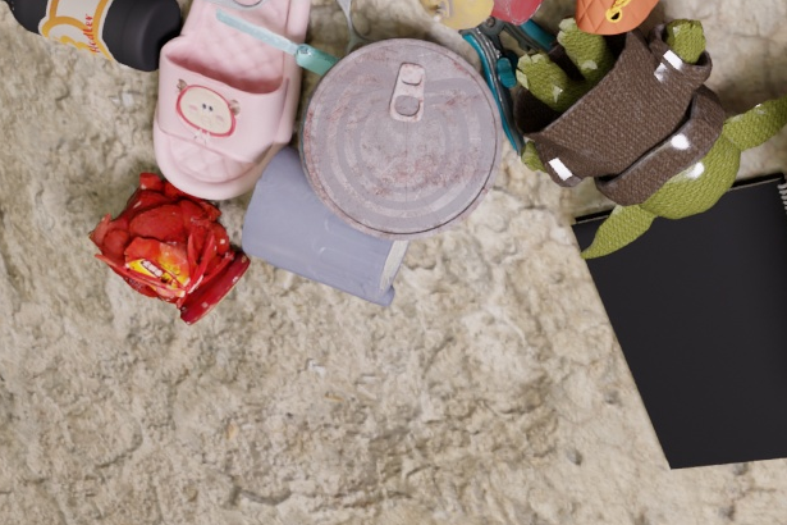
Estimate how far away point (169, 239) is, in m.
0.852
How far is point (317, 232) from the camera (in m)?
0.817
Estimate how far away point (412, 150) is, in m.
0.751
